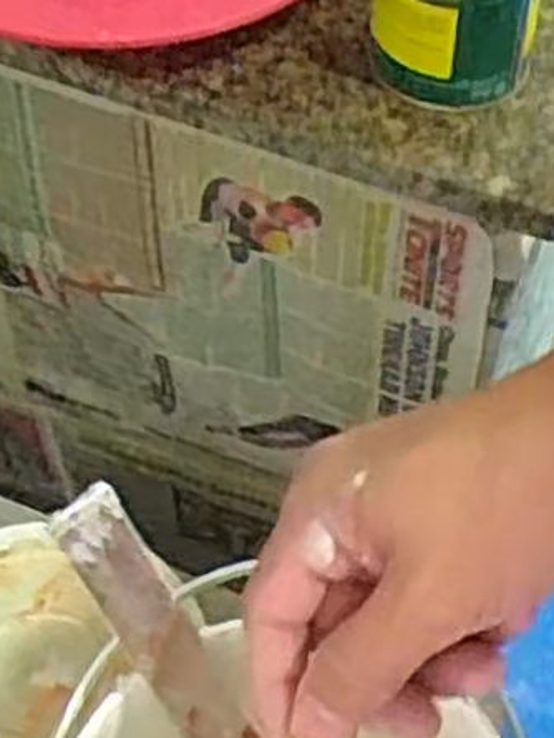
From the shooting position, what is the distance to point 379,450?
0.360m

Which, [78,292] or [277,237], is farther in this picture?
[78,292]

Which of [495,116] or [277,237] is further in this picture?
[277,237]

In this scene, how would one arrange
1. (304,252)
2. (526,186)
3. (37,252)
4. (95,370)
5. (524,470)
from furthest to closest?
(95,370)
(37,252)
(304,252)
(526,186)
(524,470)

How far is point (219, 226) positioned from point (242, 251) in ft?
0.060

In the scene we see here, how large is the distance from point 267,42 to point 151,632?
26.1 cm

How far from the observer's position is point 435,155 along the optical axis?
0.491m

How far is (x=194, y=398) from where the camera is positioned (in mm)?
761

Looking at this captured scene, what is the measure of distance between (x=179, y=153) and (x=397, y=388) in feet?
0.571

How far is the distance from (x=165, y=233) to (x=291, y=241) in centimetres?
8.1

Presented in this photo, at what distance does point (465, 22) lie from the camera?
0.468 meters

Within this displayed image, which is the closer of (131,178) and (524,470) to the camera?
(524,470)

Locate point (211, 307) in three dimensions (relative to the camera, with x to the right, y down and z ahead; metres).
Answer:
(-0.036, -0.035, 0.675)

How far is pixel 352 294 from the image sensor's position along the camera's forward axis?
0.608 meters

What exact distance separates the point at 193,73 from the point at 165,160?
0.074m

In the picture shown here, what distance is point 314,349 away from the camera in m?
0.663

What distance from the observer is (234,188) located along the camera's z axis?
588mm

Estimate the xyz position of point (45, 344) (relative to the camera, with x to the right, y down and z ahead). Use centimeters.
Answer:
(-14.9, -1.8, 79.9)

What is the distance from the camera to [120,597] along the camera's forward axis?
41.3 cm

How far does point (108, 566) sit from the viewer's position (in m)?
0.401

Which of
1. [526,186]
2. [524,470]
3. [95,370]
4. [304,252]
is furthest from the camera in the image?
[95,370]

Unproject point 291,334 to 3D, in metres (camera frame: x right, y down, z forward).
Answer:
(0.008, -0.020, 0.663)

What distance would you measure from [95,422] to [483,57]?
0.456 meters
